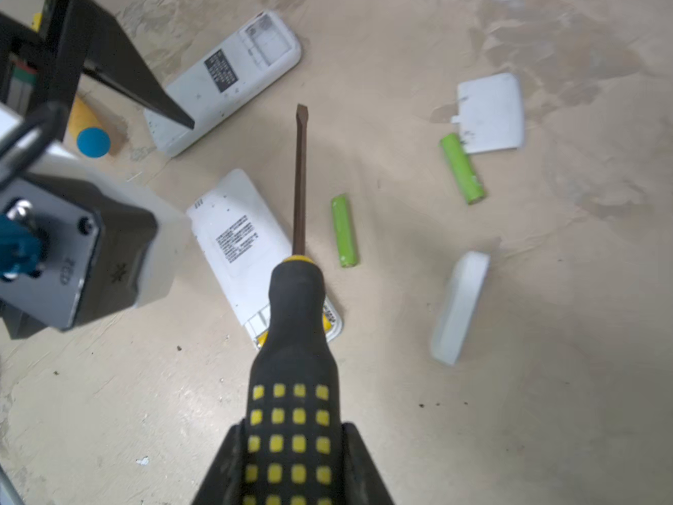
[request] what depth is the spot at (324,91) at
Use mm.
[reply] 260
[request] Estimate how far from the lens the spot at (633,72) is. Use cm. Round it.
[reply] 23
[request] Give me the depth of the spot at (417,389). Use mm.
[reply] 199
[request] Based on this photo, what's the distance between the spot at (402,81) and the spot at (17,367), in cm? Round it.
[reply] 36
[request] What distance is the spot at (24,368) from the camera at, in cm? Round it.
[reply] 25
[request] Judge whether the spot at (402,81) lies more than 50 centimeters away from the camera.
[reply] No.
